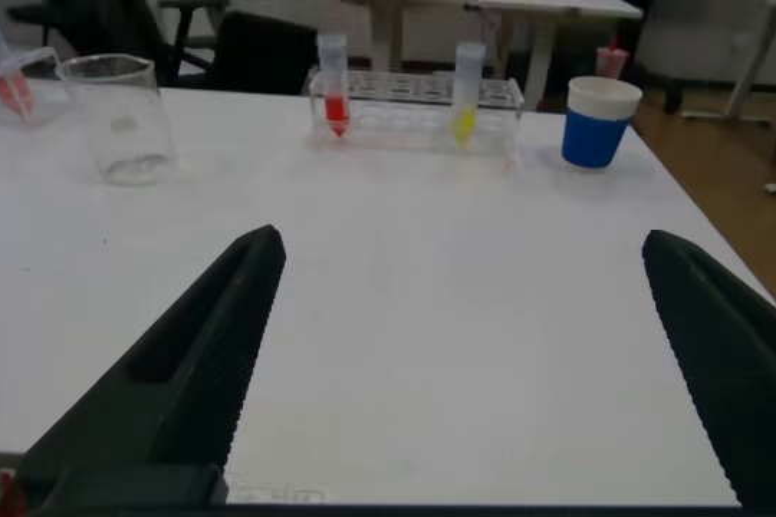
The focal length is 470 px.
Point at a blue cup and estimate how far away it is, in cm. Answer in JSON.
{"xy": [602, 99], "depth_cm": 48.2}
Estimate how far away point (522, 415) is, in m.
0.287
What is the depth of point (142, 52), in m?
2.491
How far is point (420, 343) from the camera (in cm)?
32.8
